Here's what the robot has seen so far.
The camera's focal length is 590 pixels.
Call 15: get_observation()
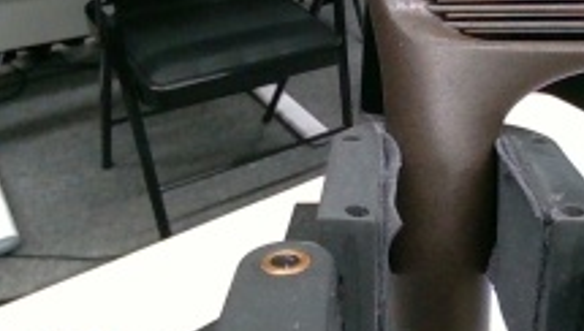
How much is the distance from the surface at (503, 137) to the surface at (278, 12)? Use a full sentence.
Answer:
The distance from the surface at (503, 137) to the surface at (278, 12) is 1.16 metres.
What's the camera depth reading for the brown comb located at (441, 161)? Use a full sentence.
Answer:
The camera sees the brown comb located at (441, 161) at a depth of 0.10 metres.
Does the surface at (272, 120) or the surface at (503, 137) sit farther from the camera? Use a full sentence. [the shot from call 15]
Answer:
Of the surface at (272, 120) and the surface at (503, 137), the one with the larger depth is the surface at (272, 120).
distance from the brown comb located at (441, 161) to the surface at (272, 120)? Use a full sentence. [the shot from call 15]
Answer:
The brown comb located at (441, 161) and the surface at (272, 120) are 1.58 metres apart.
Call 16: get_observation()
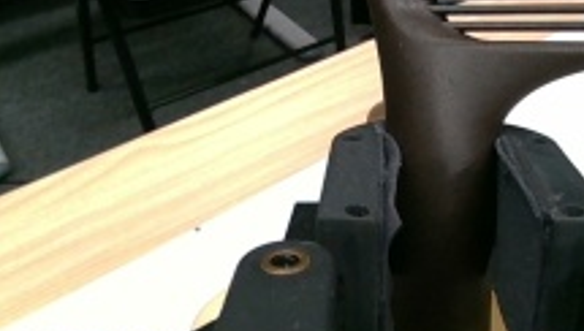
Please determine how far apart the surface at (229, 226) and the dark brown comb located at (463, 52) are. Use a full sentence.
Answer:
The actual distance between the surface at (229, 226) and the dark brown comb located at (463, 52) is close to 0.20 metres.
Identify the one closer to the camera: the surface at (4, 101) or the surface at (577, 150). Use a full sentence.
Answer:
Looking at the surface at (4, 101) and the surface at (577, 150), the camera sits closer to the surface at (577, 150).
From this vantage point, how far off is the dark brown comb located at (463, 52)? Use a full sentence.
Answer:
The camera is separated from the dark brown comb located at (463, 52) by 0.09 metres.
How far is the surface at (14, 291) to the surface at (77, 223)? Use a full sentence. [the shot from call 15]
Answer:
The estimated distance from the surface at (77, 223) to the surface at (14, 291) is 0.20 metres.
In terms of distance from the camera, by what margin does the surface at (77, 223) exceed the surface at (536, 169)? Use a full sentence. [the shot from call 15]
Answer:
The distance from the camera to the surface at (77, 223) minus the distance to the surface at (536, 169) comes out to 1.29 metres.
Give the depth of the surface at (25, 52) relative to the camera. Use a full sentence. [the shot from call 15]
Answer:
The z-distance from the camera to the surface at (25, 52) is 1.90 metres.
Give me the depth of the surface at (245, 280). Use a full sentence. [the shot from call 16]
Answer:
From the lens, the surface at (245, 280) is about 0.07 metres away.
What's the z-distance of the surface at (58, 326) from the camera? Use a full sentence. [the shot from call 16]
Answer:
The surface at (58, 326) has a depth from the camera of 0.25 metres.
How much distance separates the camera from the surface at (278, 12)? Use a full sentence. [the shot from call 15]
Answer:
The camera is separated from the surface at (278, 12) by 1.22 metres.
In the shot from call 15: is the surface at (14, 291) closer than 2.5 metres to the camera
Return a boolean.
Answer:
True
